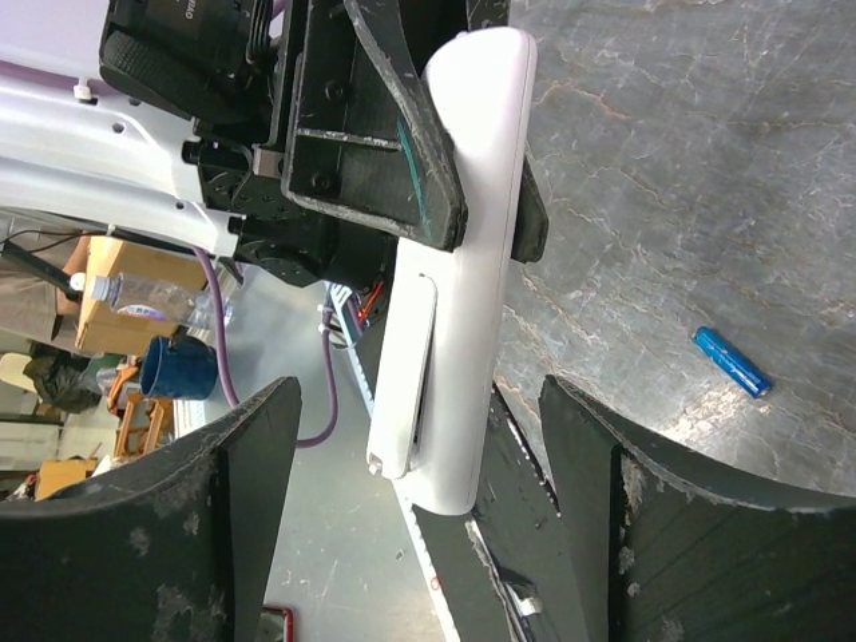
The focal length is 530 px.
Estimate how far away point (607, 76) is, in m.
0.353
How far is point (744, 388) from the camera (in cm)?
24.7
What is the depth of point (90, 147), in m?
0.288
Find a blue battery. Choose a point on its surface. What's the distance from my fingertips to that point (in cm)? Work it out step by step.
Where the fingertips would meet: pixel (417, 386), depth: about 14.9 cm
Blue battery: pixel (709, 340), depth: about 26.1 cm
Ahead = object depth - fingertip depth = 26.1 - 14.9 = 11.2 cm
Right of the fingertips: about 14.5 cm
Down from the fingertips: about -0.9 cm
Distance = sqrt(ahead^2 + right^2 + down^2) = sqrt(11.2^2 + 14.5^2 + (-0.9)^2) = 18.3 cm
